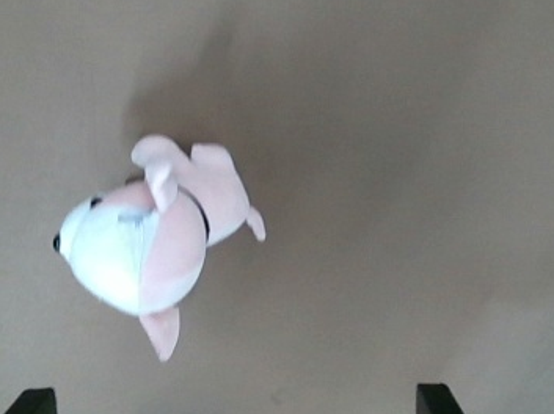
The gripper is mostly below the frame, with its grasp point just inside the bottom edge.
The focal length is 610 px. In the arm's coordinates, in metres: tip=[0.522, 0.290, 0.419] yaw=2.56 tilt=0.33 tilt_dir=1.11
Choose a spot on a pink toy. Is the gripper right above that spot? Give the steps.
Pink toy: at (135, 242)
Spot straight below the gripper: (239, 39)
Gap right in the picture ~ -0.079 m
Gap up in the picture ~ -0.108 m
Picture right, in the arm's axes = (cos(yaw), sin(yaw)) = (cos(2.56), sin(2.56)) = (-0.836, 0.549)
Picture up, in the arm's axes = (-sin(yaw), cos(yaw)) = (-0.549, -0.836)
Move = gap right * picture right + gap up * picture up = -0.079 * (-0.836, 0.549) + (-0.108) * (-0.549, -0.836) = (0.125, 0.047) m
Target = tip + move = (0.522, 0.290) + (0.125, 0.047) = (0.647, 0.337) m
Length of the move = sqrt(0.125**2 + 0.047**2) = 0.134 m
Lined up (within 0.02 m)? 0.134 >= 0.02, so no
